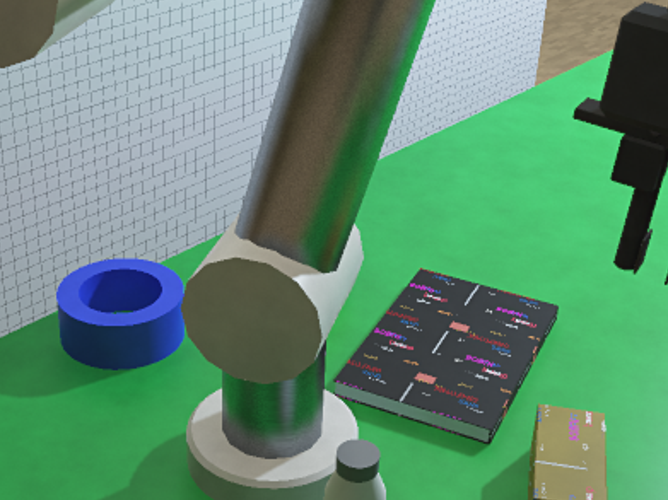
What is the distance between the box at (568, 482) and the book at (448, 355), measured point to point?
21.7 centimeters
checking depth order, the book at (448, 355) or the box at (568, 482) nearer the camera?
the box
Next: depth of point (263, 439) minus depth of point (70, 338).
-15.8 centimeters
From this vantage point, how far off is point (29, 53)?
71.4 centimeters
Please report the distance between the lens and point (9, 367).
104.6 centimeters
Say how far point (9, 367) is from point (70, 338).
6.0 centimeters
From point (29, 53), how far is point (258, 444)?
35.1 centimeters
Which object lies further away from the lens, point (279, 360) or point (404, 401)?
point (404, 401)
